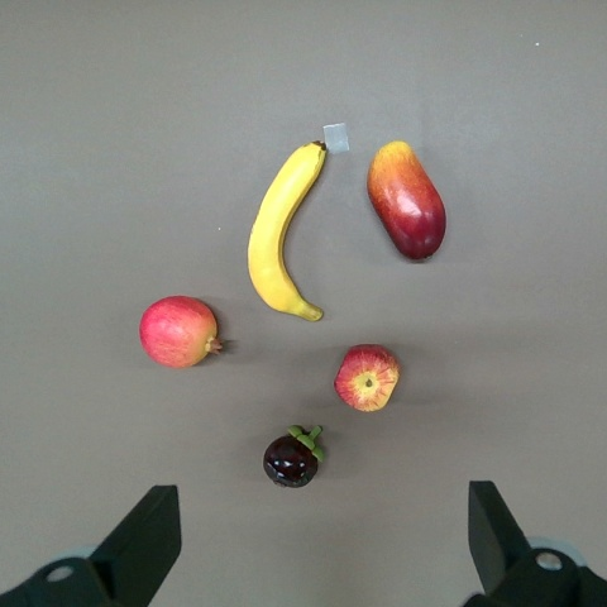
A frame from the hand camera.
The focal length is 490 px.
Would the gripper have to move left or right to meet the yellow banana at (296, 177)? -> left
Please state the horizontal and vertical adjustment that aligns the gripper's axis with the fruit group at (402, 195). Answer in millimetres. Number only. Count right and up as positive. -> 53, 145
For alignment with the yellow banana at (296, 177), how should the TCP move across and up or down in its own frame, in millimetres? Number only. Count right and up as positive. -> -53, 166
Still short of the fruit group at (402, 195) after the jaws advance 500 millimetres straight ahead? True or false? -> false
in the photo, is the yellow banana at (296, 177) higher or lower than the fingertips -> higher
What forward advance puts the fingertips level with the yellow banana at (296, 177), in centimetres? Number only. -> 35.3
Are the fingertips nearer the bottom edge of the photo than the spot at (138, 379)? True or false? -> true
